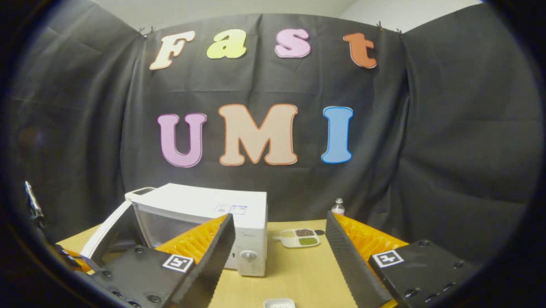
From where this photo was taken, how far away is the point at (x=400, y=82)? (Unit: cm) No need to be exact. I'd say 77 cm.
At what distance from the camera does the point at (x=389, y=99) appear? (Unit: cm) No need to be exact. About 79 cm.
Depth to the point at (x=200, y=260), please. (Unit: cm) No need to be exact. I'd estimate 8 cm.
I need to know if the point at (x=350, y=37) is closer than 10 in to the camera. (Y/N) N
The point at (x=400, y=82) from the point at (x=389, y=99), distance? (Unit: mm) They're about 168 mm apart.
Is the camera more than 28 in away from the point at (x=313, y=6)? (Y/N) Y
